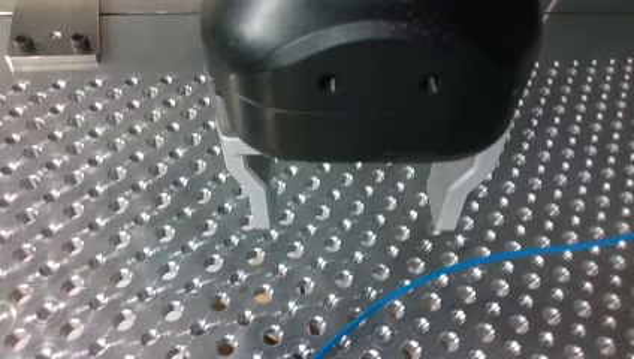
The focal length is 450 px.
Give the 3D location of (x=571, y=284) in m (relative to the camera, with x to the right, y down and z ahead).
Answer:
(0.134, 0.049, 0.244)

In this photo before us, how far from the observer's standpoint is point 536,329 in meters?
0.225

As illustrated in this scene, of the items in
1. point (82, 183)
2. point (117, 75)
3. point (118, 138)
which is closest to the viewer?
point (82, 183)

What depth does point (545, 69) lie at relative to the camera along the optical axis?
0.360m

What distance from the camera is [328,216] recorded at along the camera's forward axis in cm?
24.4

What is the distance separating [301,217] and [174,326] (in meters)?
0.082

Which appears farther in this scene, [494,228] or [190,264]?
[494,228]

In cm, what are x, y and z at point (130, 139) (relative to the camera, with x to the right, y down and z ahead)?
(-10.5, -3.0, 25.1)

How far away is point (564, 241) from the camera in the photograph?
0.261 meters

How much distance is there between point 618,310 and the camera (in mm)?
240

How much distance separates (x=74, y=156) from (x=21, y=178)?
0.086 feet

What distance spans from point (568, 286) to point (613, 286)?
28mm

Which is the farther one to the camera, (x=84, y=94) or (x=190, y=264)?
(x=84, y=94)

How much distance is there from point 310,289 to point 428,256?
0.066 metres

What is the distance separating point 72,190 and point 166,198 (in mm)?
45

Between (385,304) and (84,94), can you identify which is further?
(84,94)

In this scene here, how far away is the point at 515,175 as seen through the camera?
11.31 inches

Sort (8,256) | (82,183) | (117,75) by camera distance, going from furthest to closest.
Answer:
(117,75), (82,183), (8,256)

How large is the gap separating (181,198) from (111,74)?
4.05 inches

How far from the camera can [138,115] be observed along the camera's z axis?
0.262 metres

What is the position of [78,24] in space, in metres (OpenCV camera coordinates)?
(-0.155, -0.108, 0.290)

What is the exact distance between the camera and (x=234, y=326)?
0.201 metres

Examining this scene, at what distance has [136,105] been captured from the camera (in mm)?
270
